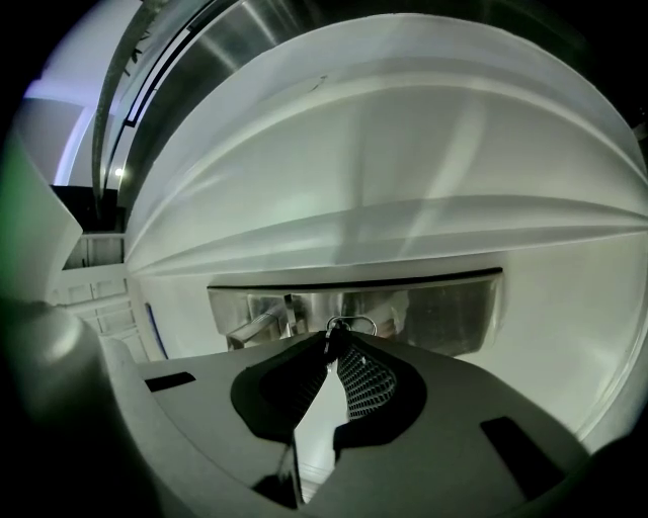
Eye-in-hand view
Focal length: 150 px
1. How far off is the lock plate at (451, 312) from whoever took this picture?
About 9.2 cm.
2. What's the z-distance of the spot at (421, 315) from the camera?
About 10.0 cm.
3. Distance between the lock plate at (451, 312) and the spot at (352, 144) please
About 13.2 cm.
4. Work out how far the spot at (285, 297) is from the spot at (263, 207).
About 7.8 cm.
